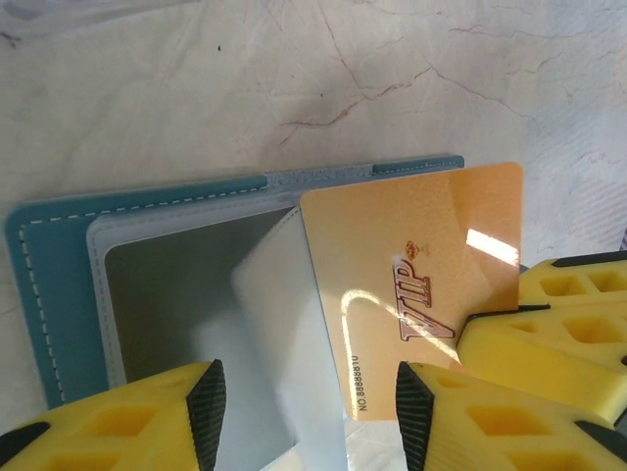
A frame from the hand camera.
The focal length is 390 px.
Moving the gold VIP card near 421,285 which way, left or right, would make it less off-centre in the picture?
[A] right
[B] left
[B] left
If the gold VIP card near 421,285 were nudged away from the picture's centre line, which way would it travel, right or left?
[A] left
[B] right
[B] right
